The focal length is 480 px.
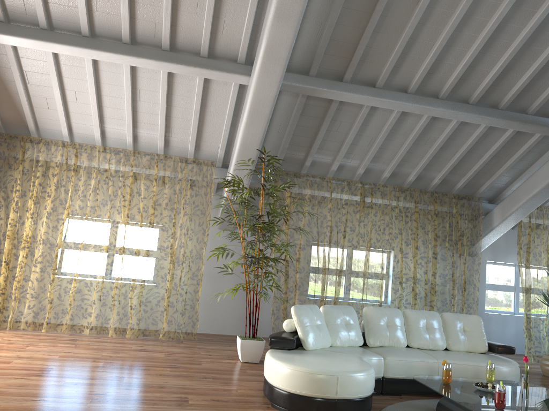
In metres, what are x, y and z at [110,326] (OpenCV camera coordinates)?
(-4.12, 3.05, 11.92)

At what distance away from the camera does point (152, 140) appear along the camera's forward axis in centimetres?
672

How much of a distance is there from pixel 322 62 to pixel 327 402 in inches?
147

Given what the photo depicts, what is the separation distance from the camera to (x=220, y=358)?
5603mm

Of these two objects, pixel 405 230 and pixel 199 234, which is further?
pixel 199 234

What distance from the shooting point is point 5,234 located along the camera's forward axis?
1368 centimetres

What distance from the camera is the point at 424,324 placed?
5.28 m

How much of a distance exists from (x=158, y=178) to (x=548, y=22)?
10965mm

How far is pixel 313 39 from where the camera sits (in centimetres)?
530

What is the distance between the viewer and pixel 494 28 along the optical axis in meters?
5.12

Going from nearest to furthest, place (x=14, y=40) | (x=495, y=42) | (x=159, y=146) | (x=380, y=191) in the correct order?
(x=14, y=40), (x=495, y=42), (x=159, y=146), (x=380, y=191)

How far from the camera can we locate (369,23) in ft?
16.6

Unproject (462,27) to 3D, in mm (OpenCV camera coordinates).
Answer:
(2054, -1949, 5183)

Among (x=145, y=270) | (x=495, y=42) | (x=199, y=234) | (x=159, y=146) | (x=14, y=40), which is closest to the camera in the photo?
(x=14, y=40)

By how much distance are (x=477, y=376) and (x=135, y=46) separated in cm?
500

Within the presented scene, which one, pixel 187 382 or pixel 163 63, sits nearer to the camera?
pixel 187 382

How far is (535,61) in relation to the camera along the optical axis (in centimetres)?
558

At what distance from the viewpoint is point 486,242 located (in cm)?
808

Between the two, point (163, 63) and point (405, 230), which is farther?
point (405, 230)

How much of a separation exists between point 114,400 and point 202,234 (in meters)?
9.64

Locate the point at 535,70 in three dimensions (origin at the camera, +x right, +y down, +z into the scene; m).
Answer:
(3.09, -1.60, 5.62)

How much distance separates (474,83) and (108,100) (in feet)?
15.1

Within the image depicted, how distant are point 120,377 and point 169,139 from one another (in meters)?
3.44
